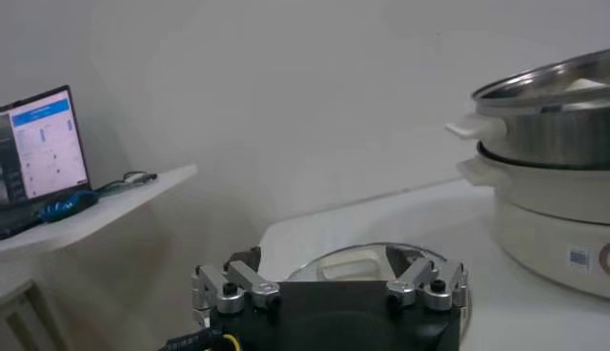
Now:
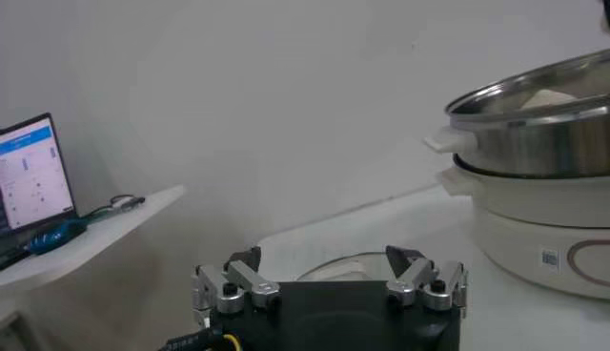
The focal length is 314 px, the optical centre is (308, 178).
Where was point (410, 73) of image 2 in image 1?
[434, 61]
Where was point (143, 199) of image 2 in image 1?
[155, 176]
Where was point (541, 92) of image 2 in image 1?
[579, 82]
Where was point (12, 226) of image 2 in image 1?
[29, 196]
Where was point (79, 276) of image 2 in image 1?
[91, 249]
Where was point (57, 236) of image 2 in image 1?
[69, 205]
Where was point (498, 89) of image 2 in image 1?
[531, 78]
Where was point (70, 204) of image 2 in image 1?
[84, 177]
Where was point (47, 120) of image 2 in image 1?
[65, 93]
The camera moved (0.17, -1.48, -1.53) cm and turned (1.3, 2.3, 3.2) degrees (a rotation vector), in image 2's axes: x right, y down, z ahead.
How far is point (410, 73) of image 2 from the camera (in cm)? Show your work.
Match in image 1: (434, 61)
Lens distortion: small
Corrected for the turn = (434, 61) rotated by (-1.3, -2.3, -3.2) degrees = (412, 64)
Shift in y = 64 - 73 = -9 px, too small to triangulate
Estimated depth: about 69.6 cm
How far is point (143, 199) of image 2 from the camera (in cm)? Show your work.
Match in image 1: (155, 176)
Lens distortion: small
Corrected for the turn = (155, 176) rotated by (-1.3, -2.3, -3.2) degrees = (139, 192)
Shift in y = 192 - 199 = -7 px, too small to triangulate
Estimated depth: about 62.7 cm
